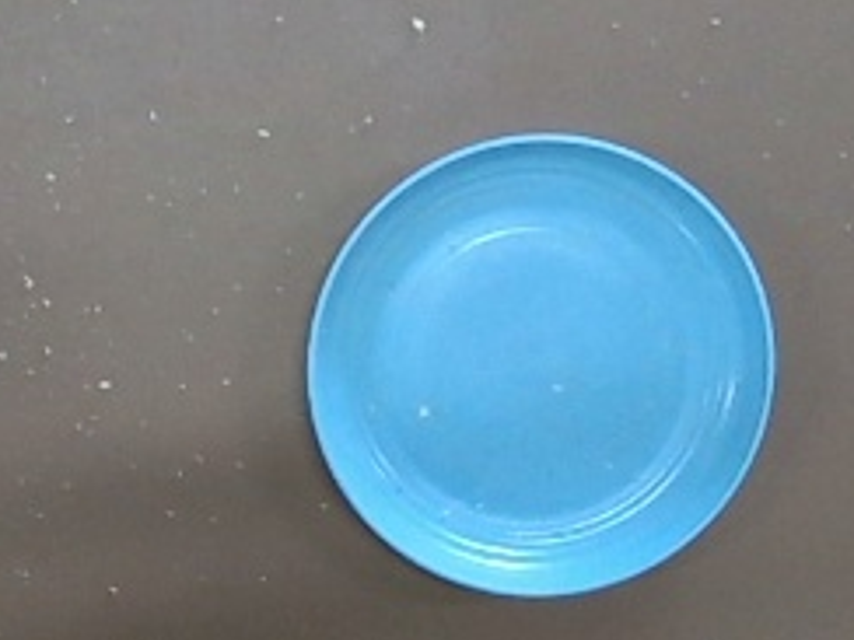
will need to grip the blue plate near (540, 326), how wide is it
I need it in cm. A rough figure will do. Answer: 20 cm.
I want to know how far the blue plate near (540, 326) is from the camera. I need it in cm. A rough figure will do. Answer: 59 cm.
